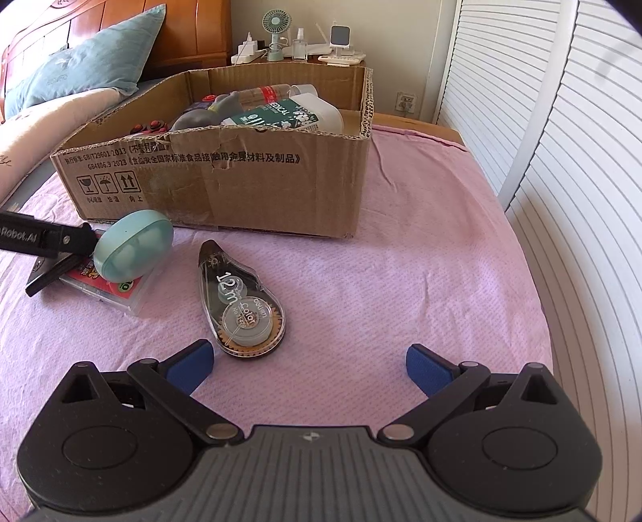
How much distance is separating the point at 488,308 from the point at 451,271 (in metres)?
0.04

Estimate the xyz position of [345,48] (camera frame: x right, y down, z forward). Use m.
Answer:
(0.108, -0.757, 0.783)

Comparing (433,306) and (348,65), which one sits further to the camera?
(348,65)

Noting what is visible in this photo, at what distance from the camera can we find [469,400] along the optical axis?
6.9cm

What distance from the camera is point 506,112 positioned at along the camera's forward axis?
521 mm

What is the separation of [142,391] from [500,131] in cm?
79.9

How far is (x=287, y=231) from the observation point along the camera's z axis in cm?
19.7

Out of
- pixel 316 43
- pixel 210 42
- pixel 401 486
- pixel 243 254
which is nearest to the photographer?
pixel 401 486

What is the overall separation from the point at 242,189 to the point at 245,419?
0.13 metres

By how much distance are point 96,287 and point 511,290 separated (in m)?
0.28

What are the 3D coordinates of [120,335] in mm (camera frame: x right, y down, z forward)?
(-116, 36, 152)

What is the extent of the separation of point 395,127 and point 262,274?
27.1cm

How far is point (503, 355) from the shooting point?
0.14 meters

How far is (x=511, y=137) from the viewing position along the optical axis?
51.2 cm

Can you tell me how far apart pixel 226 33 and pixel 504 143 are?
0.98 metres

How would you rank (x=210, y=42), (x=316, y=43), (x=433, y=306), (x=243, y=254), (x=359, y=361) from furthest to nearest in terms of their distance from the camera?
(x=316, y=43) > (x=210, y=42) > (x=243, y=254) > (x=433, y=306) > (x=359, y=361)

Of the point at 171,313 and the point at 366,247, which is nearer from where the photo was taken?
the point at 171,313

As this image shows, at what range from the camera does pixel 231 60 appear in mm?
869

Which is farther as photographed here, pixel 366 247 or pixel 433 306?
pixel 366 247

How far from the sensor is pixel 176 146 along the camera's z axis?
0.15m

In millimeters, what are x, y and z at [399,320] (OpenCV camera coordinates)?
(49, 25, 165)

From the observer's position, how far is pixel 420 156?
0.947ft

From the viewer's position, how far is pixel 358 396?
138 millimetres
